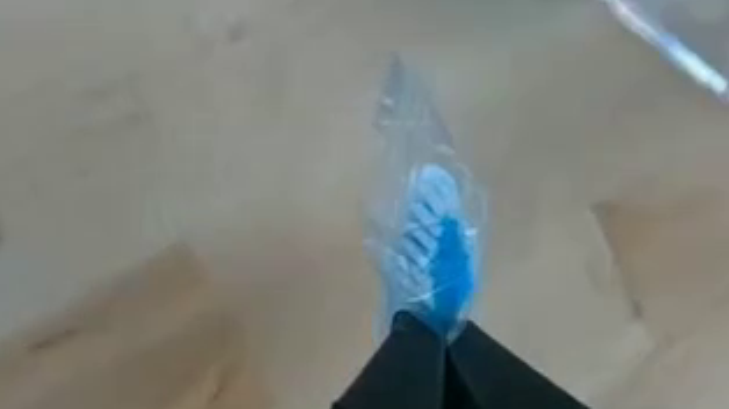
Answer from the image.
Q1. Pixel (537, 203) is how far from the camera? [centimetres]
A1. It's roughly 19.0 centimetres from the lens.

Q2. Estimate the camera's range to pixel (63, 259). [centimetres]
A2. Its depth is about 15.5 centimetres.

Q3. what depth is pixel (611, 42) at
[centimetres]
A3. Maybe 19.7 centimetres.

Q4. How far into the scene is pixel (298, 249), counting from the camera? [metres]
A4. Approximately 0.170 metres.

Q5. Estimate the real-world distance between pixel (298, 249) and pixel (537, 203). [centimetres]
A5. Estimated: 6.3 centimetres.

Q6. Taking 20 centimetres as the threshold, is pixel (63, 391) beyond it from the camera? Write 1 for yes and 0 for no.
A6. 0

